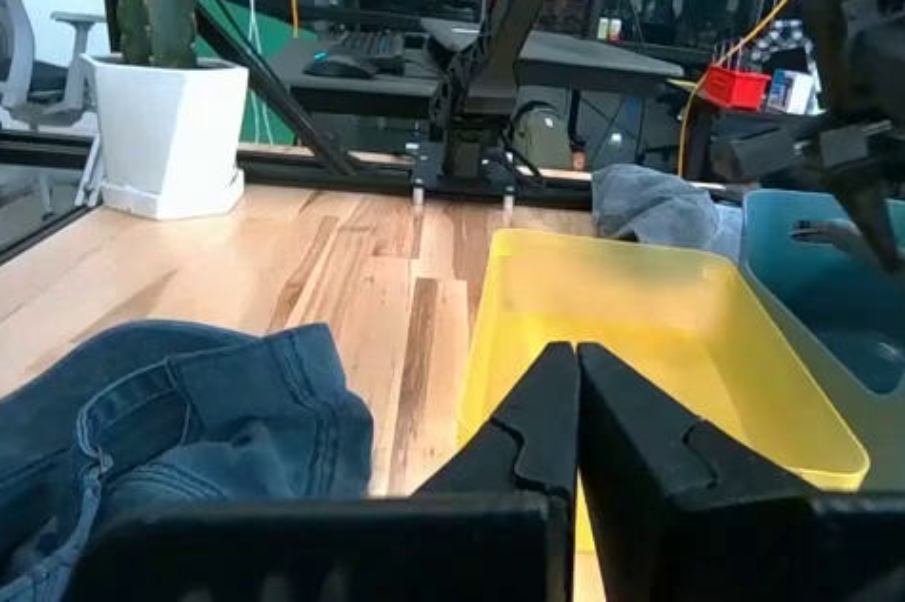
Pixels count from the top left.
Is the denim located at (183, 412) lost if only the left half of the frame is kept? no
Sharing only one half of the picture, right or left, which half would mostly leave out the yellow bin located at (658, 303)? left
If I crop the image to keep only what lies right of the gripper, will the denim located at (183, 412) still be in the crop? no
